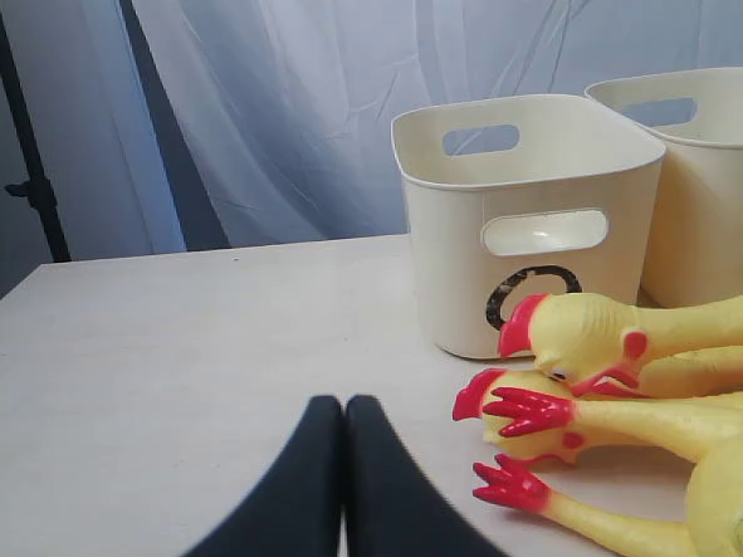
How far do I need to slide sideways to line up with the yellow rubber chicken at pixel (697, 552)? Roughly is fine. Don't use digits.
Right by fifteen centimetres
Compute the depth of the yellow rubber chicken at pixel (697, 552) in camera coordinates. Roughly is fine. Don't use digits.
Twenty-seven centimetres
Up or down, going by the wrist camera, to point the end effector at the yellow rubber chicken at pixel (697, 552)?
Down
